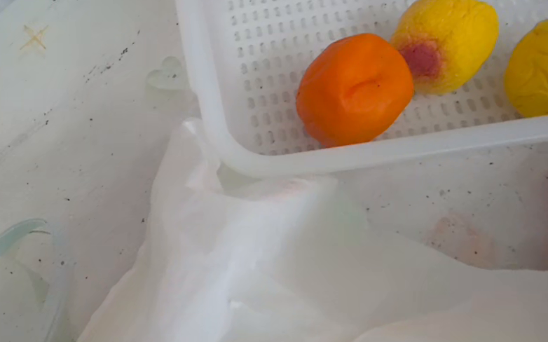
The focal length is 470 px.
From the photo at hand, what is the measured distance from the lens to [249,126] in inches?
16.15

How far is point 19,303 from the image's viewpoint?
329 millimetres

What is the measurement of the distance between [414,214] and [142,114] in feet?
0.740

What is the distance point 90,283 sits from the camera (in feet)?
1.135

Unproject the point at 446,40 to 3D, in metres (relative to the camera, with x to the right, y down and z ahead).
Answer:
(0.109, -0.083, 0.389)

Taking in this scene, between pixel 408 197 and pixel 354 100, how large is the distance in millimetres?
97

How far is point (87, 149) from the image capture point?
1.265 feet

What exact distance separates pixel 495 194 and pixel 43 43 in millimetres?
392

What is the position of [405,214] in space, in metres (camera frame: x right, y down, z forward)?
(0.090, 0.032, 0.404)

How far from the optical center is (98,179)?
37.7cm

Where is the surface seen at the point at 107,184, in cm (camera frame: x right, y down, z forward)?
(-13.8, 1.0, 37.7)

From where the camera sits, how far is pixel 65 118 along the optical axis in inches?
15.47

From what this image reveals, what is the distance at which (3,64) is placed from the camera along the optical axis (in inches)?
15.89

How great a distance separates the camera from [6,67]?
403 millimetres

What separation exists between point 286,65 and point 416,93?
10.2 cm

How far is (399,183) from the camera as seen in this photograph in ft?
1.355

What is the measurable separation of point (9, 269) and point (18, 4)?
252 mm

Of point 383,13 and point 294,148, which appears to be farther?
point 383,13
